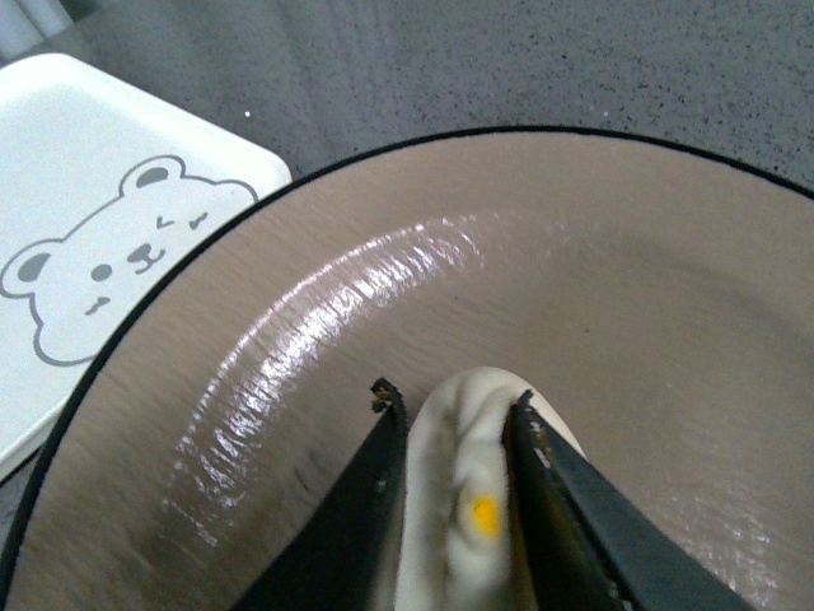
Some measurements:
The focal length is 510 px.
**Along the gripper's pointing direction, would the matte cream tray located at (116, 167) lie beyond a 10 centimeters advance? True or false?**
true

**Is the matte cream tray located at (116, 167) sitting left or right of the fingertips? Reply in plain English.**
To reach the matte cream tray located at (116, 167), the hand has to go left.

